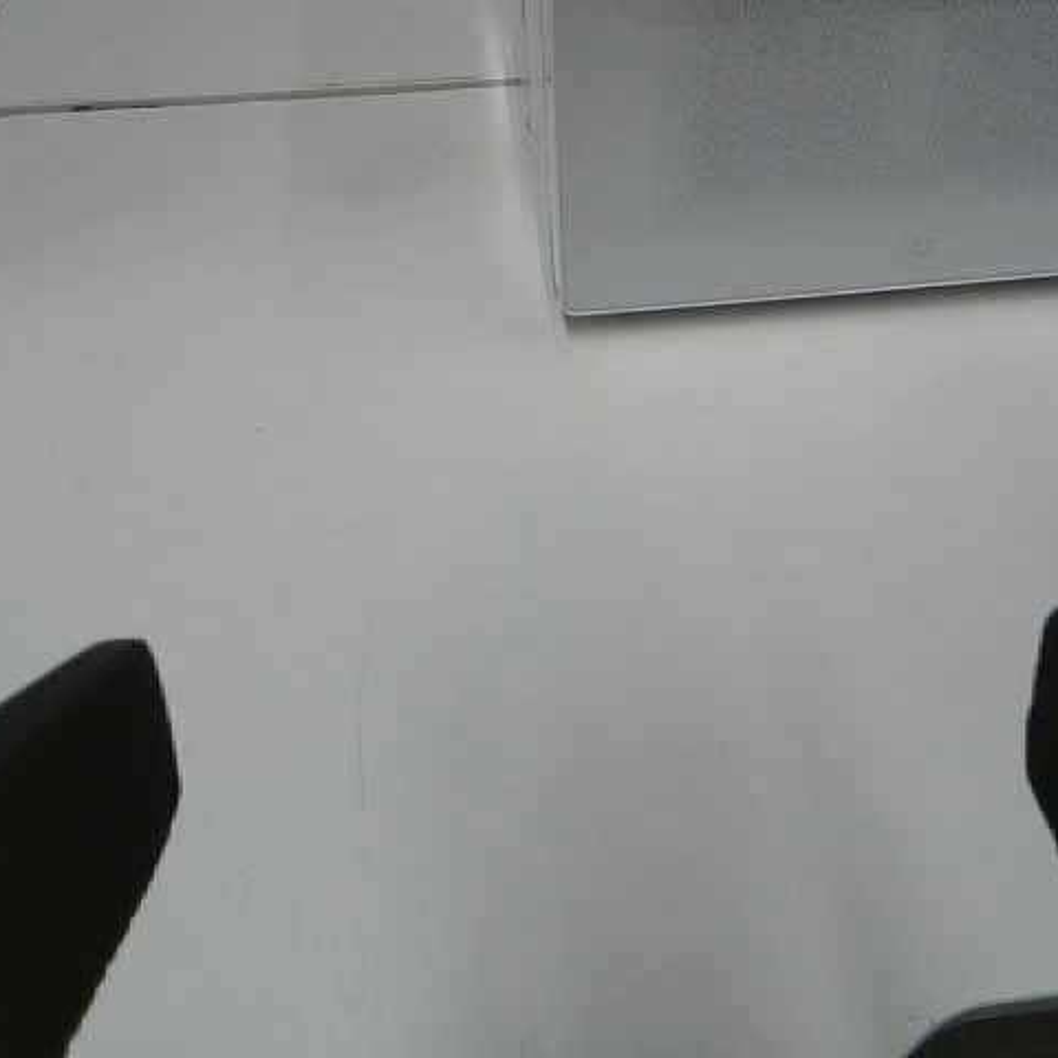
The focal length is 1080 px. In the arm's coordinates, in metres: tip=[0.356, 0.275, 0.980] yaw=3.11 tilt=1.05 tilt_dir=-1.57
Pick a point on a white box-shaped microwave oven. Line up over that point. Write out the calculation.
White box-shaped microwave oven: pixel (737, 148)
Where the gripper would land: below the image
Error right in the image ≈ 0.055 m
Error up in the image ≈ 0.362 m
Image right, in the arm's axes = (cos(yaw), sin(yaw)) = (cos(3.11), sin(3.11)) = (-1.000, 0.032)
Image up, in the arm's axes = (-sin(yaw), cos(yaw)) = (-0.032, -1.000)
Move = error right · image right + error up · image up = 0.055 · (-1.000, 0.032) + 0.362 · (-0.032, -1.000) = (-0.067, -0.360) m
Goal = tip + move = (0.356, 0.275) + (-0.067, -0.360) = (0.289, -0.085) m
Length of the move = √((-0.067)² + (-0.360)²) = 0.366 m
Lined up before moving (within 0.02 m)? 0.366 ≥ 0.02, so no
